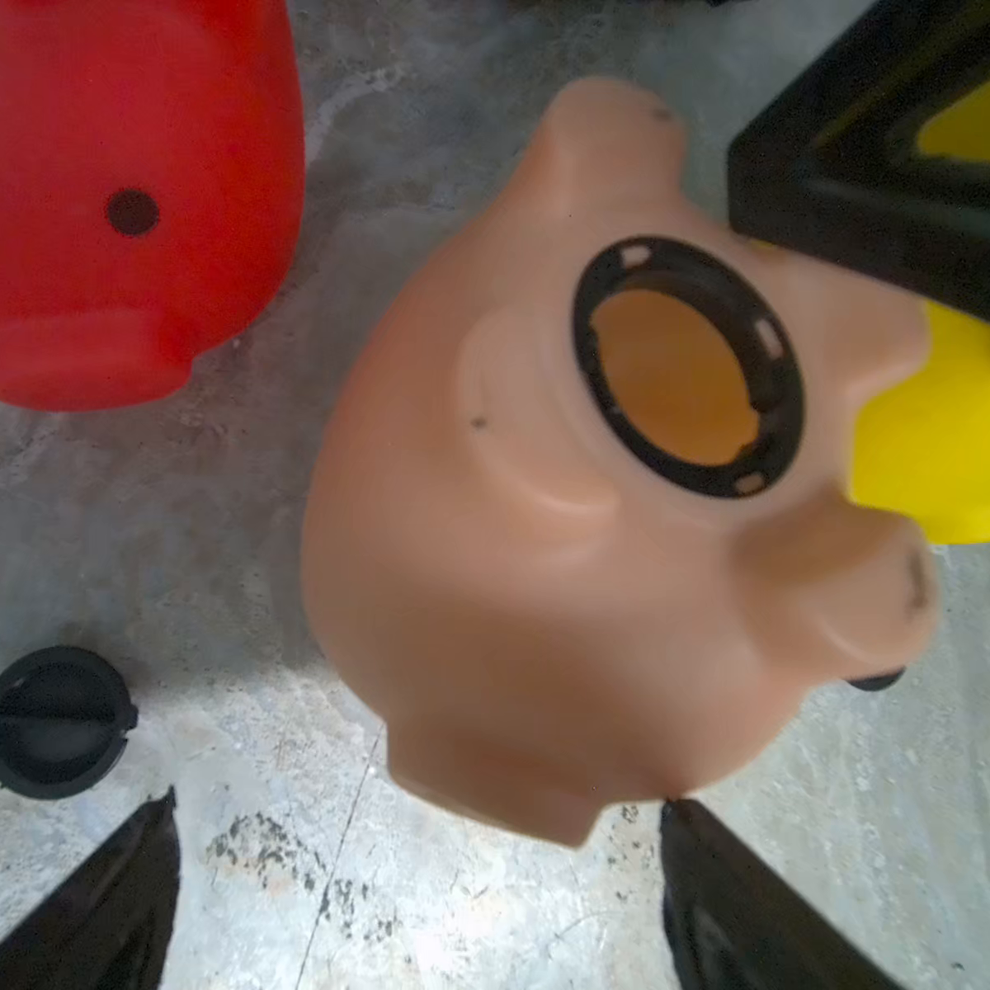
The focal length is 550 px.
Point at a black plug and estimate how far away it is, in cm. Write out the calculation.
Location: (57, 719)
Endpoints: (25, 656), (85, 788)
Size in the image = √((85 - 25)² + (788 - 656)²) = 145 px
Real size ≈ 3.6 cm
Depth = focal length · real size / size in the image = 550 · 3.6 / 145 = 13.7 cm
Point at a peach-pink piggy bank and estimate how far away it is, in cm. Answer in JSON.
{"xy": [580, 558], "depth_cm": 7.5}
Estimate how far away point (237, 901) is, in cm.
15.3
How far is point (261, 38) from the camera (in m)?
0.09
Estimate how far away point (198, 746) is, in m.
0.15
